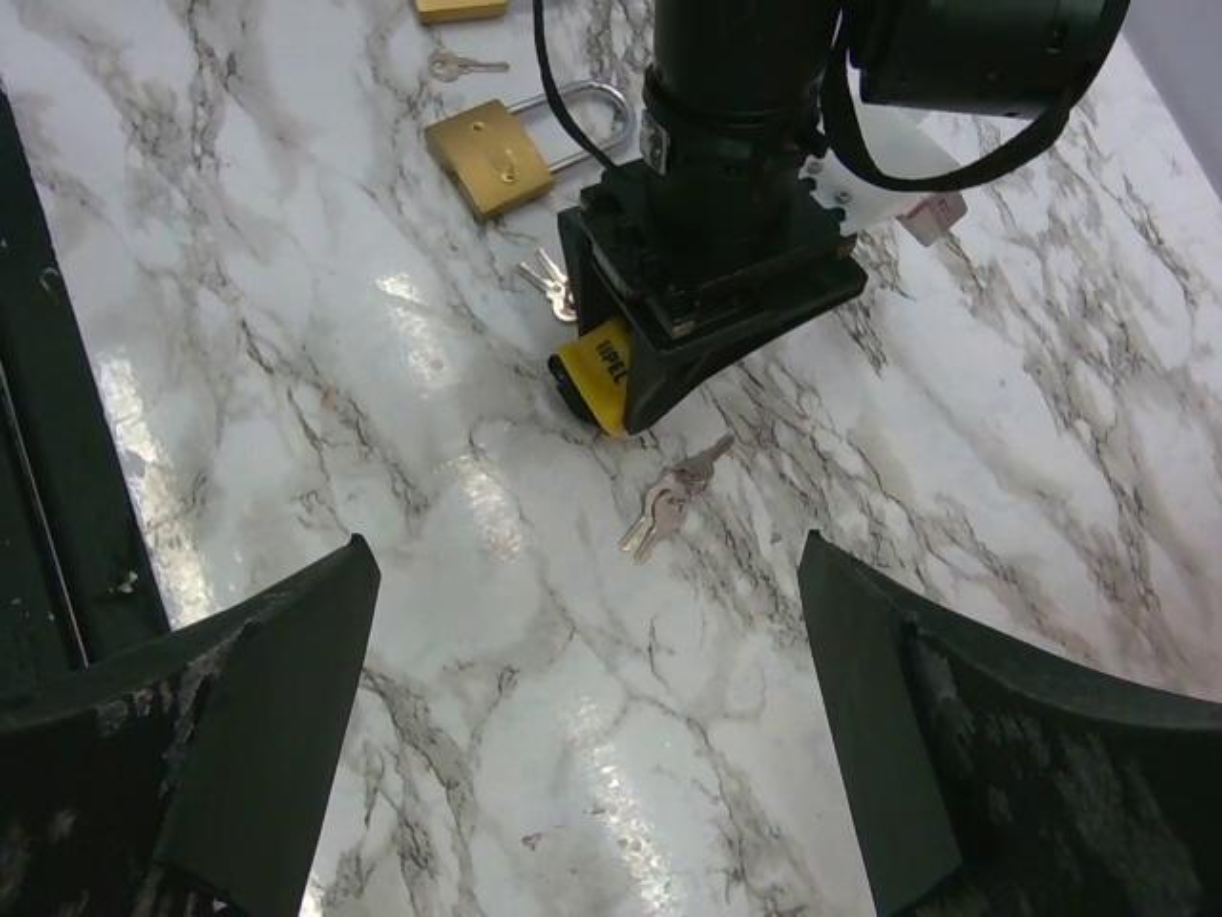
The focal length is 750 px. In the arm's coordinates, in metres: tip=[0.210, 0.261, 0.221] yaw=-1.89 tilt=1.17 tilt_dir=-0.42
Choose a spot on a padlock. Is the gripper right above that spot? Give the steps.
Padlock: at (485, 151)
Spot straight below the gripper: (500, 633)
Offset right in the image ≈ -0.018 m
Offset up in the image ≈ 0.242 m
Image right, in the arm's axes = (cos(yaw), sin(yaw)) = (cos(-1.89), sin(-1.89)) = (-0.314, -0.949)
Image up, in the arm's axes = (-sin(yaw), cos(yaw)) = (0.949, -0.314)
Move = offset right × image right + offset up × image up = -0.018 × (-0.314, -0.949) + 0.242 × (0.949, -0.314) = (0.235, -0.059) m
Goal = tip + move = (0.210, 0.261) + (0.235, -0.059) = (0.445, 0.202) m
Length of the move = √(0.235² + (-0.059)²) = 0.242 m
Lined up (within 0.02 m)? 0.242 ≥ 0.02, so no
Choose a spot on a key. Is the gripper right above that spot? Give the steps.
Key: at (447, 65)
Spot straight below the gripper: (500, 633)
Offset right in the image ≈ -0.040 m
Offset up in the image ≈ 0.306 m
Image right, in the arm's axes = (cos(yaw), sin(yaw)) = (cos(-1.89), sin(-1.89)) = (-0.314, -0.949)
Image up, in the arm's axes = (-sin(yaw), cos(yaw)) = (0.949, -0.314)
Move = offset right × image right + offset up × image up = -0.040 × (-0.314, -0.949) + 0.306 × (0.949, -0.314) = (0.303, -0.058) m
Goal = tip + move = (0.210, 0.261) + (0.303, -0.058) = (0.513, 0.203) m
Length of the move = √(0.303² + (-0.058)²) = 0.309 m
Lined up (within 0.02 m)? 0.309 ≥ 0.02, so no
